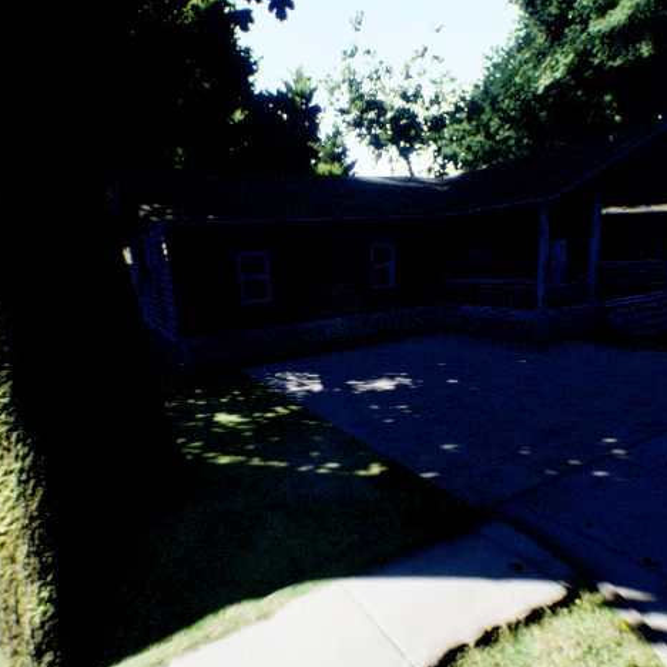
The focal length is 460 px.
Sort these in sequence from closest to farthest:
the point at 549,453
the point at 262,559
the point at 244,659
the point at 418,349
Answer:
the point at 244,659 < the point at 262,559 < the point at 549,453 < the point at 418,349

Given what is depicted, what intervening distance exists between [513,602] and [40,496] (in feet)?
14.6

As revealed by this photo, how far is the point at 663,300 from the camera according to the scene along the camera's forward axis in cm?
1772

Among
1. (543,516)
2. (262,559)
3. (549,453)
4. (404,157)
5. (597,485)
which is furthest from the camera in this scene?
(404,157)

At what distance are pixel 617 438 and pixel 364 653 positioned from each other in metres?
6.03

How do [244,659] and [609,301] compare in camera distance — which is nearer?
[244,659]

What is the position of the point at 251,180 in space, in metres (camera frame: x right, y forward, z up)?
(-3.23, 18.72, 5.97)

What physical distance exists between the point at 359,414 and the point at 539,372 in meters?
5.22

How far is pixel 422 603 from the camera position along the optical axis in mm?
3994

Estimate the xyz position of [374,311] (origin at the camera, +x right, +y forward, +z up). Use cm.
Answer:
(155, 1731, 76)

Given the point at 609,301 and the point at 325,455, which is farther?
the point at 609,301

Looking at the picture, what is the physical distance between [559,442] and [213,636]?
241 inches

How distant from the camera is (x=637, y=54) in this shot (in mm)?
36744

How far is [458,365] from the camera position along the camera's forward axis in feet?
42.4

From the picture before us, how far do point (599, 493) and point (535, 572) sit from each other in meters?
2.09

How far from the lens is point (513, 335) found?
1660 cm

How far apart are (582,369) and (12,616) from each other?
1215cm

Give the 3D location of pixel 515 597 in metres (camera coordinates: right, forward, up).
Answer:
(1.68, 3.99, -2.44)

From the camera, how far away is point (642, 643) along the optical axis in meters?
3.42

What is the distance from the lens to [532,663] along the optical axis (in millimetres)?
3310

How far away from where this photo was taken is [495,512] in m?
5.41

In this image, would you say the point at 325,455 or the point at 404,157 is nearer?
the point at 325,455

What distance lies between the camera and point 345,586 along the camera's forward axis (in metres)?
4.28
